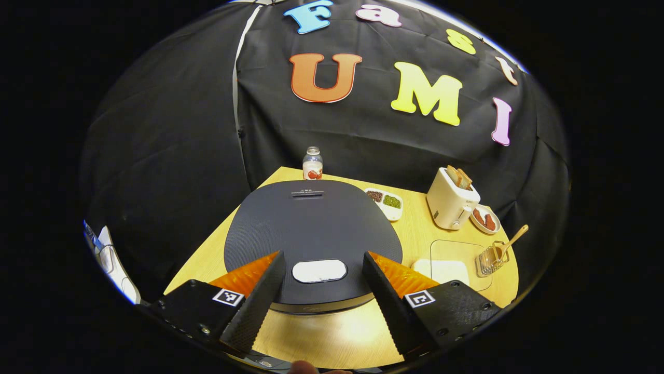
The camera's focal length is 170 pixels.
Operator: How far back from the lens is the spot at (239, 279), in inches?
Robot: Approx. 3.4 inches
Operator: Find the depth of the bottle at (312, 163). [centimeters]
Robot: Approx. 47.6 centimeters
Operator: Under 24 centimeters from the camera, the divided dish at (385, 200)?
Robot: No
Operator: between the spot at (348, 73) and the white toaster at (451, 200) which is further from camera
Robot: The spot at (348, 73)
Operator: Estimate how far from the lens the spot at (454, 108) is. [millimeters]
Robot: Approx. 503 millimeters
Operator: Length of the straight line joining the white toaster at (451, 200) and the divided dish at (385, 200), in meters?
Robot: Approx. 0.235 meters
